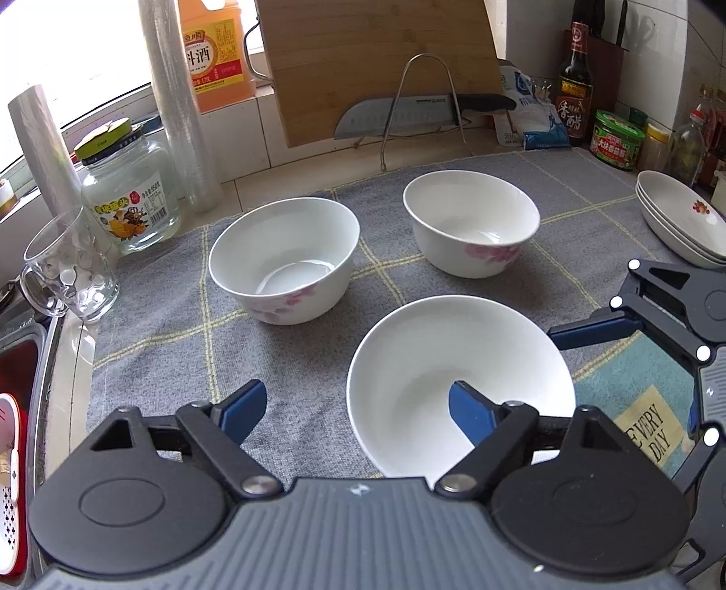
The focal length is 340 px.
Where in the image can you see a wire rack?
(389, 121)

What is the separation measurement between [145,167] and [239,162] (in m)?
0.155

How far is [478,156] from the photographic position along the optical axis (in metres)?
0.430

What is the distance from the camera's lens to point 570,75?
1.305 ft

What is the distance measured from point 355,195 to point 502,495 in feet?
1.159

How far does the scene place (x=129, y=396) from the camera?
20.5 centimetres

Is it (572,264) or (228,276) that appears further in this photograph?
(572,264)

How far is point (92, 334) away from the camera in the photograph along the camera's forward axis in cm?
25.0

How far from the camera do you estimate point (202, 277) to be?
28.8cm

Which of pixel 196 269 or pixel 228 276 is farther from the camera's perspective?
pixel 196 269

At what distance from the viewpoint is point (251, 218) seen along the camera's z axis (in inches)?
10.04

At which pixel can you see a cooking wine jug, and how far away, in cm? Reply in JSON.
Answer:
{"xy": [213, 55], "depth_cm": 30.7}

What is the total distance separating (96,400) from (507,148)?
610mm

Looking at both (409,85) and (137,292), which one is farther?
(409,85)

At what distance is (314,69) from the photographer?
0.320 m

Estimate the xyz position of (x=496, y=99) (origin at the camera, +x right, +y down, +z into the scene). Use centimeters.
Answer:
(20.4, -30.6, 40.5)

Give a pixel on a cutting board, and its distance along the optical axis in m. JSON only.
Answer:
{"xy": [377, 59], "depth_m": 0.339}

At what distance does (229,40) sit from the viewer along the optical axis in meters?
0.302

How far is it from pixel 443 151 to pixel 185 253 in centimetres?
37.0

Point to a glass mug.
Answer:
[68, 268]

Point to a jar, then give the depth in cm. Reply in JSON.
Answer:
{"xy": [127, 195], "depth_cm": 27.8}

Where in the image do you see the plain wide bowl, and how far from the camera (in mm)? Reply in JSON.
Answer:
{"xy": [458, 363], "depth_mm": 185}

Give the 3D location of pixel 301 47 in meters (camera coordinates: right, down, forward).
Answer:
(-0.066, -0.296, 0.301)
